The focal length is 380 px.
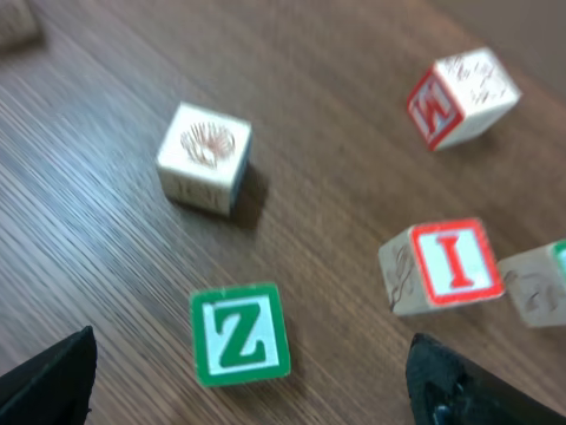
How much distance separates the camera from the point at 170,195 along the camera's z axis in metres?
0.17

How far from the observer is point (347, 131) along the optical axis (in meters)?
0.20

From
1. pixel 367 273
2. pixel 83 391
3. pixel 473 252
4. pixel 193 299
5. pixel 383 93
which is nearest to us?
pixel 83 391

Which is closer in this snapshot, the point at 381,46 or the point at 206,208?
the point at 206,208

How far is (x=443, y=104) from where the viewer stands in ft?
0.60

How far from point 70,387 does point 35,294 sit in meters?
0.09

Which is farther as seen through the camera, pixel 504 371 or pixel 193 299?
pixel 504 371

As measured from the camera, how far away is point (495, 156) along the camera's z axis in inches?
8.10

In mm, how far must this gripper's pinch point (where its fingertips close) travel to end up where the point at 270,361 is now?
32

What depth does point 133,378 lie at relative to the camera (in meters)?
0.14

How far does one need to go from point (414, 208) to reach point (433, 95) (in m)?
0.06

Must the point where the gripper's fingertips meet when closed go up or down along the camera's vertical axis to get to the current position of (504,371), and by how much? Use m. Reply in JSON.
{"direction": "down", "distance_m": 0.032}

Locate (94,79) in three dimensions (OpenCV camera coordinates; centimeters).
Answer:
(-9.5, -6.7, 18.4)

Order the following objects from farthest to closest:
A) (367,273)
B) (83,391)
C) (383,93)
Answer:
(383,93) → (367,273) → (83,391)

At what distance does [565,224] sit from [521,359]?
7.3 cm

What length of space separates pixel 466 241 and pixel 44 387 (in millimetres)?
142

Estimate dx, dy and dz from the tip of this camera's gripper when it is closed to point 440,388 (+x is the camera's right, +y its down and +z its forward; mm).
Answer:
(40, 2, -13)

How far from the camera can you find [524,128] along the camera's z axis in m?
0.21

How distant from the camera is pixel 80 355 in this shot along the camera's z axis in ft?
0.27

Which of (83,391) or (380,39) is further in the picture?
(380,39)

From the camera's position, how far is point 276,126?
7.52 inches

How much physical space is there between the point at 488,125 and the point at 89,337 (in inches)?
7.94

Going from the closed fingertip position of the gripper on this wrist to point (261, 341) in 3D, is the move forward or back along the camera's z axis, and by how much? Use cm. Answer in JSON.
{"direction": "forward", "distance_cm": 3.0}

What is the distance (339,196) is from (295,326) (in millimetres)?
63

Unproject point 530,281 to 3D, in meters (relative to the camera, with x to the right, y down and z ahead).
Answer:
(0.103, 0.029, 0.168)

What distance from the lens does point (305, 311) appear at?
0.16 m

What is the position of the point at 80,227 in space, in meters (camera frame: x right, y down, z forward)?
(-0.087, 0.006, 0.157)
